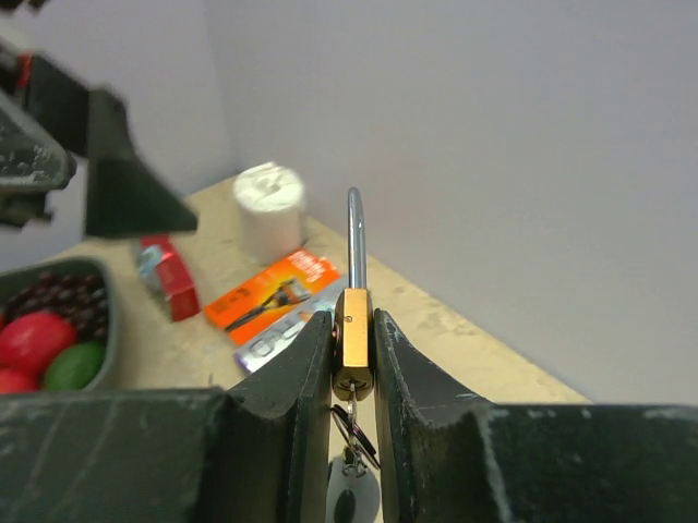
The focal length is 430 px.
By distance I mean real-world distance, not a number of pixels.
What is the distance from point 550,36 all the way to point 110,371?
542mm

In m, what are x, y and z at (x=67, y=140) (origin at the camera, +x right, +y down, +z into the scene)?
(-0.172, -0.076, 0.250)

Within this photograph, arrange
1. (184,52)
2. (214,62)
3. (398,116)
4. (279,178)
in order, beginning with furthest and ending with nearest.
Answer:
1. (214,62)
2. (184,52)
3. (279,178)
4. (398,116)

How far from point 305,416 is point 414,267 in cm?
56.7

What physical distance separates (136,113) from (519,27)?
60.9 centimetres

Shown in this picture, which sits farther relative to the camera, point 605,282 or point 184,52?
point 184,52

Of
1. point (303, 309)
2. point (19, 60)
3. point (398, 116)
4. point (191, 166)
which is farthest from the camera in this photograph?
point (191, 166)

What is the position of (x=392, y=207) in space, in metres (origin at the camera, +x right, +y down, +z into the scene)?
(0.048, -0.085, 0.601)

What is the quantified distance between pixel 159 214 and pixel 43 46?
52.3cm

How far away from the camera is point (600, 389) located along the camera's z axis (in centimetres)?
48.6

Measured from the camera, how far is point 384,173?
580 millimetres

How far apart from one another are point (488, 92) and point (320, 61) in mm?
253

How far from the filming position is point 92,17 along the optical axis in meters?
0.597

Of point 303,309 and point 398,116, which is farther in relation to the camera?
point 303,309

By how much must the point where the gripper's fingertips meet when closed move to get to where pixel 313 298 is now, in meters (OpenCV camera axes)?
(-0.056, 0.021, 0.415)

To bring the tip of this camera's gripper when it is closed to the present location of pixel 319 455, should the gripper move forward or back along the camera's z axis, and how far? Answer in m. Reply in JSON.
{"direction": "back", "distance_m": 0.068}

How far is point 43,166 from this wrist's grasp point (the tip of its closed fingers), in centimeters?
12.9

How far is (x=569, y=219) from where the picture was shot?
16.44 inches

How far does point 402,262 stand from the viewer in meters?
0.641

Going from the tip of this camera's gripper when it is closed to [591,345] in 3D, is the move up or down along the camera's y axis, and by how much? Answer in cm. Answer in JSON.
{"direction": "down", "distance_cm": 6.8}

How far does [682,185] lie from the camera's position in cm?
33.6

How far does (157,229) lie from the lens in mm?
251

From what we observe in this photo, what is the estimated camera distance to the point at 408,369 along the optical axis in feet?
0.298

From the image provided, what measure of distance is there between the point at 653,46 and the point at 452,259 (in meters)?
0.311

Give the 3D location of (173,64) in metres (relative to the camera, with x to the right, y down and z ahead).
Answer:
(-0.306, -0.339, 0.708)

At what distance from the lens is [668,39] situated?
0.301 meters

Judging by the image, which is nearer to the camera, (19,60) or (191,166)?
(19,60)
